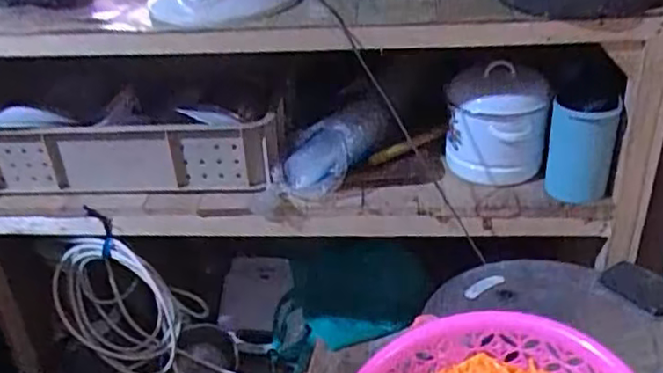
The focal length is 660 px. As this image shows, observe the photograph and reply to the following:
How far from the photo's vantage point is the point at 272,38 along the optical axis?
104.9 centimetres

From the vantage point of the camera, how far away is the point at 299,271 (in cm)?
160.4

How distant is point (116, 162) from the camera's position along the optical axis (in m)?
1.264

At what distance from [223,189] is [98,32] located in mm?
368

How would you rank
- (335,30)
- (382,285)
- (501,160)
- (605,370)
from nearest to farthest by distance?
1. (605,370)
2. (335,30)
3. (501,160)
4. (382,285)

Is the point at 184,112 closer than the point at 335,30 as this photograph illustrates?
No

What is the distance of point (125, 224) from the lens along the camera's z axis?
4.093 ft

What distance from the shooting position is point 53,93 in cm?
128.6

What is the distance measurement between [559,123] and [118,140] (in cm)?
80.3

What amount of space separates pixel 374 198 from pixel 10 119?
2.344 feet

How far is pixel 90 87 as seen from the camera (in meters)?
1.274

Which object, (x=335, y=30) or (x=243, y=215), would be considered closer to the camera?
(x=335, y=30)

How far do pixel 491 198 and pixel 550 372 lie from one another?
28.33 inches

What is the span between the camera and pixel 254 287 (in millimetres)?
1659

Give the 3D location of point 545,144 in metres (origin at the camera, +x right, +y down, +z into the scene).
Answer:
(0.390, -0.076, 1.220)

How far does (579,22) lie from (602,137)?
0.249 m

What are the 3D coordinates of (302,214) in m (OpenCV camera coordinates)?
(-0.052, 0.051, 1.203)

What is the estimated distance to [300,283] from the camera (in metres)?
1.619

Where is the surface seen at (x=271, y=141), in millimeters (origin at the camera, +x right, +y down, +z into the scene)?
(-109, -81, 1202)

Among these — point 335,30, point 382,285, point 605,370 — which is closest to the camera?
point 605,370

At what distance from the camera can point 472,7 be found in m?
1.178

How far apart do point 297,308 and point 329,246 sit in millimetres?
203

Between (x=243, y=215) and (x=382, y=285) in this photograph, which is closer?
(x=243, y=215)
